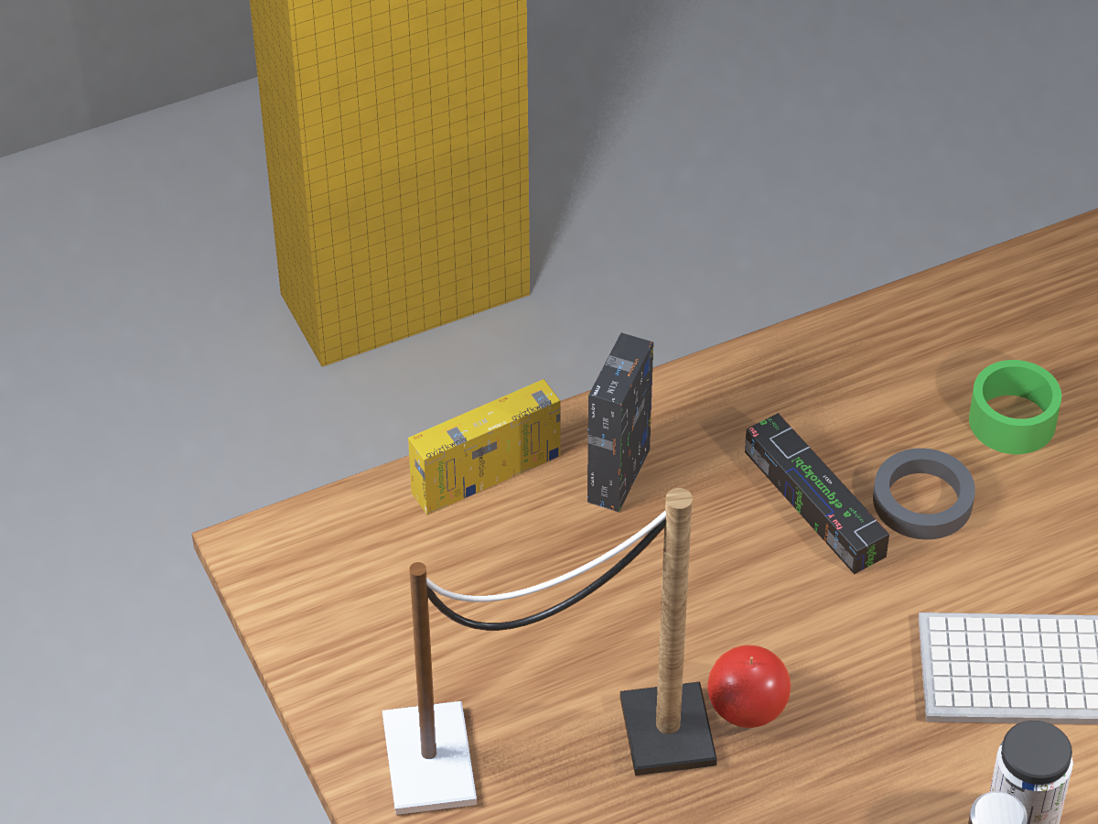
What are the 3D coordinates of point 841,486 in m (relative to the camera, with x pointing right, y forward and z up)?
(0.310, 3.116, -0.079)

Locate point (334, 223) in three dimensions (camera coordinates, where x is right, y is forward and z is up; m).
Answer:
(-0.316, 4.327, 0.277)

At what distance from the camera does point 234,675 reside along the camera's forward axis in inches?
164.01

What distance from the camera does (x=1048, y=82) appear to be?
4963 mm

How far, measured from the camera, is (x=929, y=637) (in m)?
3.02

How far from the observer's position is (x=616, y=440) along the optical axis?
10.033ft

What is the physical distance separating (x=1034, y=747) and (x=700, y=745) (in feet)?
1.13

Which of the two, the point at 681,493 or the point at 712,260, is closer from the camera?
the point at 681,493

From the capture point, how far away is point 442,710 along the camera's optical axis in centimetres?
296.1

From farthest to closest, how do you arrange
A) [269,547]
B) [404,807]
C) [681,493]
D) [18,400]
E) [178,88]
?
[178,88] > [18,400] > [269,547] > [404,807] > [681,493]

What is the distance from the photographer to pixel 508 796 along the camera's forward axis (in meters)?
2.91

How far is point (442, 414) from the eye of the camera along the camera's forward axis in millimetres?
4484

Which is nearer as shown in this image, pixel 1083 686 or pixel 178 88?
pixel 1083 686

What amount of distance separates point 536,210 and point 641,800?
2.00 metres

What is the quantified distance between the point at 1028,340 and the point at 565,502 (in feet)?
1.88

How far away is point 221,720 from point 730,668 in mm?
1366

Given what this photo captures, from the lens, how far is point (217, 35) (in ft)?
15.97

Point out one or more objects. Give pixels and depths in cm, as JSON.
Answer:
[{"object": "box", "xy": [619, 421], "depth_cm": 303.3}]
